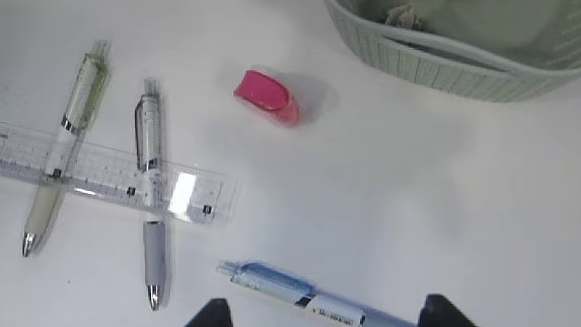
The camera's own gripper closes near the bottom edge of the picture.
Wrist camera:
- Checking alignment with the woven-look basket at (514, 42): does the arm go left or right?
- right
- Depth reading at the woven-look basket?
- roughly 12.3 inches
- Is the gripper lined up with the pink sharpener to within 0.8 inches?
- no
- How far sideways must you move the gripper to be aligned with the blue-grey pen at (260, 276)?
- left: 1.4 inches
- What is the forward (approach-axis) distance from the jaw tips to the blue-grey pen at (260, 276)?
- roughly 6.3 inches
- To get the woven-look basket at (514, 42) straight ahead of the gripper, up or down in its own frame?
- up
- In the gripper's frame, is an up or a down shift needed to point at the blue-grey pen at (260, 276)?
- down
